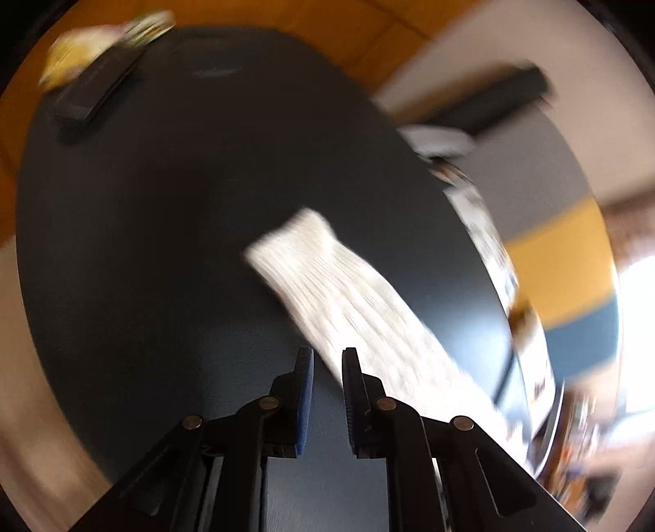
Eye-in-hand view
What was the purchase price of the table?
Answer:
The photo does not show what the table cost.
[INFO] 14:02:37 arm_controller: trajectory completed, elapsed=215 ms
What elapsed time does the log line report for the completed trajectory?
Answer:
215 ms.
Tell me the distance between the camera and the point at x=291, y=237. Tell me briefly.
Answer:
The depth of the point at x=291, y=237 is 20.6 cm.
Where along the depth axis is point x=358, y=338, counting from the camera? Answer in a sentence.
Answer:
From the viewpoint of this photo, point x=358, y=338 is 20.3 cm away.
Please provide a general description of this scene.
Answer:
A pair of black gripper fingers reaches over a dark, rounded table on which a white ribbed knitted item is lying. A black object and a shiny yellow item rest near the far edge of the table. The blurred background includes flooring and a surface with grey, yellow and blue sections.
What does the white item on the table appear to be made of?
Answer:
Ribbed knitted fabric.
